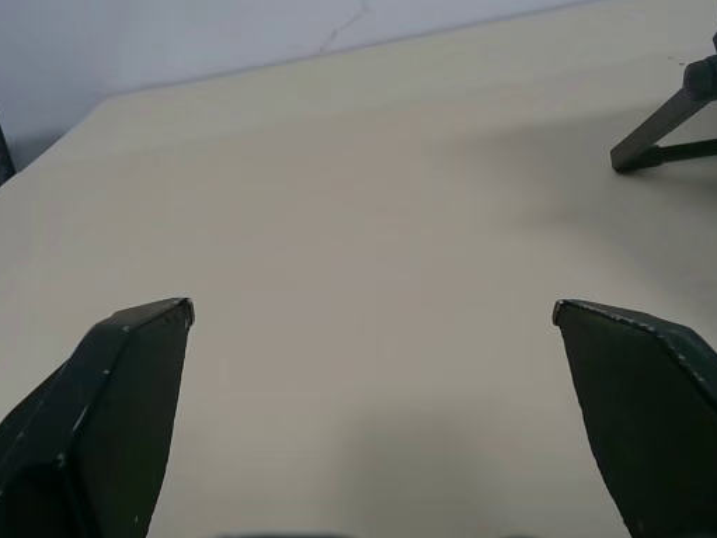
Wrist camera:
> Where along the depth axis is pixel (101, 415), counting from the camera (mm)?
63 mm
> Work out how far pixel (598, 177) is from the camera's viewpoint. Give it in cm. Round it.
29 cm
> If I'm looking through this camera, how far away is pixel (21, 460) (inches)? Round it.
2 in
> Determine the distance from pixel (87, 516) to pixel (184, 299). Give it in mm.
44 mm
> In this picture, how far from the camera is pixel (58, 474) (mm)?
57 mm
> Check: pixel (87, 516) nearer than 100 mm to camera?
yes
